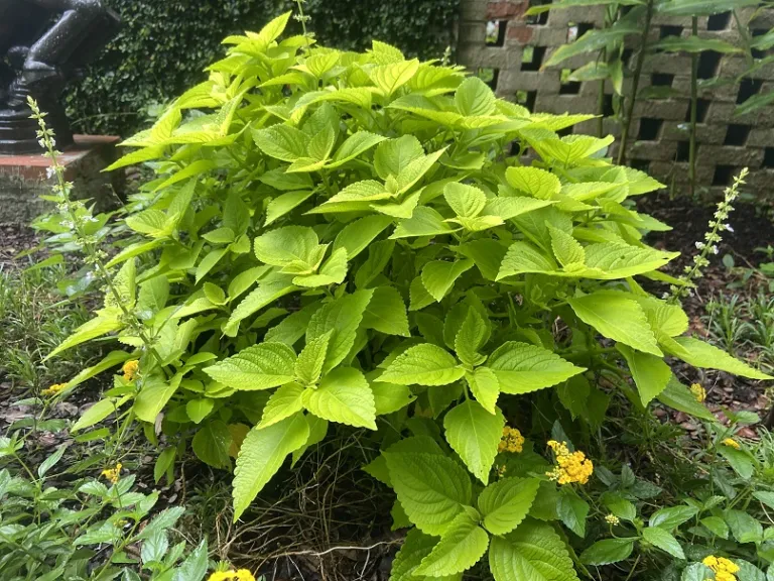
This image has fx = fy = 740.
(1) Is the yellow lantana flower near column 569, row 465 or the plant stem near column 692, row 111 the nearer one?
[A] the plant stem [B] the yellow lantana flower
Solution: B
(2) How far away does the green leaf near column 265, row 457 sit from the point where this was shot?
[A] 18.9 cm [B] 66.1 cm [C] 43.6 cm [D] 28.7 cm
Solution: B
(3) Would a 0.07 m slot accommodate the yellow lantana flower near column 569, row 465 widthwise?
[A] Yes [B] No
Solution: A
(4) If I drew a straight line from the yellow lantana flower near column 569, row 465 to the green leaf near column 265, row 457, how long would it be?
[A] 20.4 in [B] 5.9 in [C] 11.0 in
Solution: C
